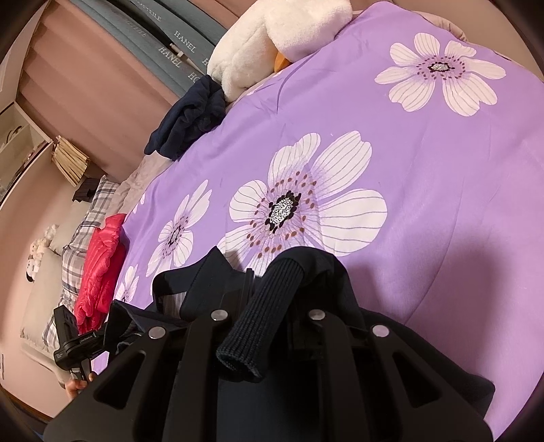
Distance from the spot at <341, 135> to the spot at <256, 189>? Use cm.
=> 14.3 centimetres
Has the spot at <351, 120> got more than 11 centimetres of space between it and the camera? Return a boolean.
=> true
Range to the spot at <114, 240>? Use cm.
=> 69.7 centimetres
Camera-to-spot at <427, 259> range? Use cm.
=> 11.2 centimetres
